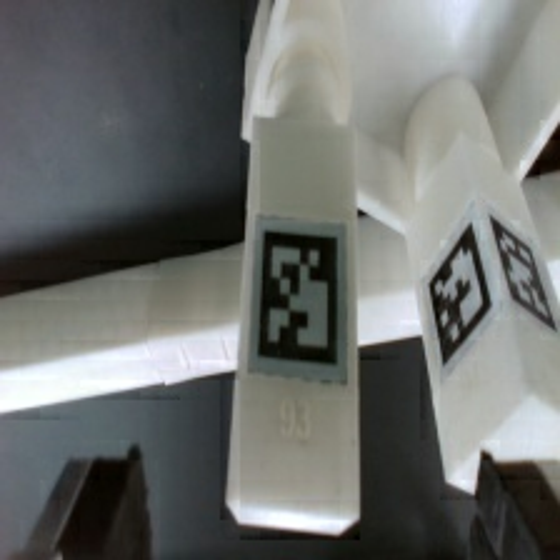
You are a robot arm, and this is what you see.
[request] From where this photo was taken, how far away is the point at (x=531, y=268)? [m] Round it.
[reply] Measured from the camera, the point at (x=531, y=268) is 0.13 meters away.
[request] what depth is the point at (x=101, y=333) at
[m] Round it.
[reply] From where the picture was taken, the point at (x=101, y=333) is about 0.20 meters away.
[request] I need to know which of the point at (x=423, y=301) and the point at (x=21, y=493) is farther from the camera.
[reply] Of the point at (x=423, y=301) and the point at (x=21, y=493), the more distant from the viewpoint is the point at (x=21, y=493).
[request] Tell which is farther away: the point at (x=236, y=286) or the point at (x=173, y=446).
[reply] In terms of distance to the camera, between the point at (x=236, y=286) and the point at (x=173, y=446) the larger belongs to the point at (x=173, y=446).
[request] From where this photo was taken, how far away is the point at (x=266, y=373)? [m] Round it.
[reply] From where the picture was taken, the point at (x=266, y=373) is about 0.10 meters away.
